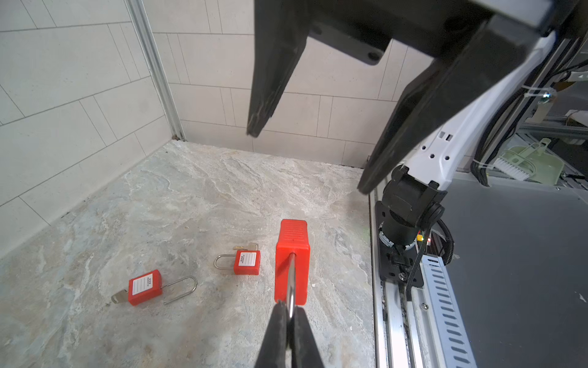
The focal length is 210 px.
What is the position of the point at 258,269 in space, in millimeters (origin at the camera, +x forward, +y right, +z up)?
(379, -47, -127)

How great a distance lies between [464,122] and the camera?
282 millimetres

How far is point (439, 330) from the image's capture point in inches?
12.35

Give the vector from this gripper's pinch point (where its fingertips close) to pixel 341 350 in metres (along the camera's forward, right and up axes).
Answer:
(0.207, 0.087, -0.161)

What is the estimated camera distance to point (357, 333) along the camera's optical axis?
0.315 meters

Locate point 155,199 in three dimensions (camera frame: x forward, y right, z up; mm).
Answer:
(543, -339, -10)

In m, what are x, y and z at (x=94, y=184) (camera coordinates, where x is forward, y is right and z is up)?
(0.584, -0.537, 0.031)

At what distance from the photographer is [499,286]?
14.29 inches

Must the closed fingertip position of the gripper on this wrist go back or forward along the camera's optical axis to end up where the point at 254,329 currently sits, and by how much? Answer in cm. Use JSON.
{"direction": "forward", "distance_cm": 22.7}

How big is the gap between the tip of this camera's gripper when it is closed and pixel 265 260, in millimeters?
325

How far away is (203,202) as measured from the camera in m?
0.531

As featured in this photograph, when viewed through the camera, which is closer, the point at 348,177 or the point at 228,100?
the point at 348,177

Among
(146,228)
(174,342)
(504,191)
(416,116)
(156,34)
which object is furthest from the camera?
(156,34)

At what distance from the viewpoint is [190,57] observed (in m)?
0.653

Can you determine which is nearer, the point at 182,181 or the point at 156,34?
the point at 182,181

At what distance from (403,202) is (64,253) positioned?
670mm

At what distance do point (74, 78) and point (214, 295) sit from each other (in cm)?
60.6

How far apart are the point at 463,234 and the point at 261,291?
44.6 centimetres

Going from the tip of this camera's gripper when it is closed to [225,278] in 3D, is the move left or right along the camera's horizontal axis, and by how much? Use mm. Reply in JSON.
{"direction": "left", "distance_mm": 107}

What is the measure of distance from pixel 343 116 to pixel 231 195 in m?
0.406

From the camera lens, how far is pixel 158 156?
700 millimetres

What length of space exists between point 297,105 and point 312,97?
0.053 m

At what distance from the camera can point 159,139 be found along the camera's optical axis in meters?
0.765

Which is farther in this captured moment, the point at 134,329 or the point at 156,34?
the point at 156,34

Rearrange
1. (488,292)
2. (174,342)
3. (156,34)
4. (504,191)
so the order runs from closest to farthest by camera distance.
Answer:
(174,342)
(488,292)
(504,191)
(156,34)

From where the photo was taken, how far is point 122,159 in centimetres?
64.8

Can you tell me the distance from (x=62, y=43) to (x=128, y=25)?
19.0 cm
